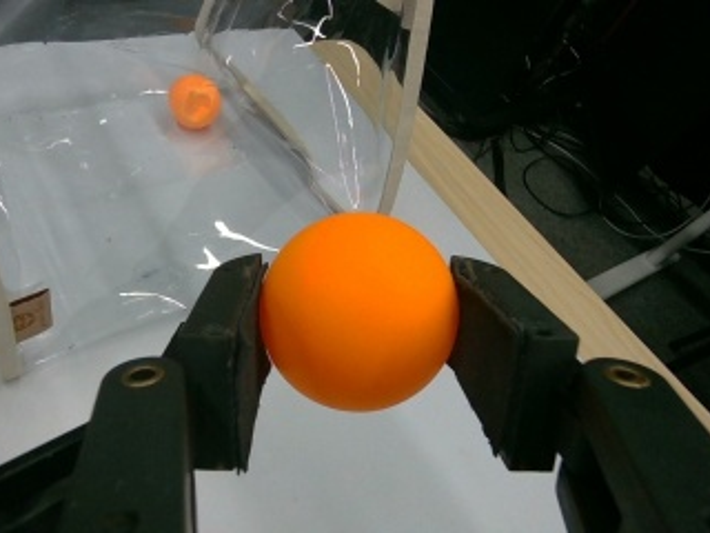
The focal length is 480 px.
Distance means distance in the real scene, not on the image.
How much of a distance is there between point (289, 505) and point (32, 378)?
14.8 centimetres

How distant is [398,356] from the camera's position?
0.249ft

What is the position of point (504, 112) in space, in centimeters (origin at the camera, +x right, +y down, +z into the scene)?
(49.6, -51.6, 165.4)

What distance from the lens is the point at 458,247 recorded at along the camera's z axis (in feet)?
1.304

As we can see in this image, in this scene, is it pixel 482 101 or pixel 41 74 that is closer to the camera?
pixel 41 74

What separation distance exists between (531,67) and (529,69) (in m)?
0.013

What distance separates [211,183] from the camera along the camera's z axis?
13.83 inches

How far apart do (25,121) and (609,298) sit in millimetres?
1456

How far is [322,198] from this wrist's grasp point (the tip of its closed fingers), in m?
0.270

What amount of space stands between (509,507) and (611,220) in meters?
1.568

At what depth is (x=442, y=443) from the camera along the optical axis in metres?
0.294

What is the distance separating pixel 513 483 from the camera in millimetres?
295

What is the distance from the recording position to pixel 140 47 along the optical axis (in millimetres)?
413

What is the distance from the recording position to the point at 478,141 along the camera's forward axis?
1671 millimetres

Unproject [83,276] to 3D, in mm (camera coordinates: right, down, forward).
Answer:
(-163, 6, 276)

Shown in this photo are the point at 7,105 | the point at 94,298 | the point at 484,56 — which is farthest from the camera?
the point at 484,56

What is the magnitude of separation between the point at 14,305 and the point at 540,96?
1843 millimetres

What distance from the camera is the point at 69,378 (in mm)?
242

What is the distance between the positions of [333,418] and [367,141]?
24.8 centimetres

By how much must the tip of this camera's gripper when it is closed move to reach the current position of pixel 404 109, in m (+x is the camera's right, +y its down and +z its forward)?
(0.030, -0.101, 0.182)

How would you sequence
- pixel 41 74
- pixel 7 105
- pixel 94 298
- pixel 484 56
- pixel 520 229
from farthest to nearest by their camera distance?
1. pixel 484 56
2. pixel 520 229
3. pixel 41 74
4. pixel 7 105
5. pixel 94 298

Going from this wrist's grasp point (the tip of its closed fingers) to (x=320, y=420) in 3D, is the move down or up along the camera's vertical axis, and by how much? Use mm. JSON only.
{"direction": "down", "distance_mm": 82}

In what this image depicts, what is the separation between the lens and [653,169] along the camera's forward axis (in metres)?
1.765

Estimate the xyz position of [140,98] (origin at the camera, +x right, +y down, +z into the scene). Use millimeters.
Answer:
(-174, -136, 378)

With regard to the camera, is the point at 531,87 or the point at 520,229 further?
the point at 531,87

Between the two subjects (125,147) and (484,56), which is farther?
(484,56)

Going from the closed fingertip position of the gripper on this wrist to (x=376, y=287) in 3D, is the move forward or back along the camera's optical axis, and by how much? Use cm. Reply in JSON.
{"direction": "back", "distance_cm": 3.7}
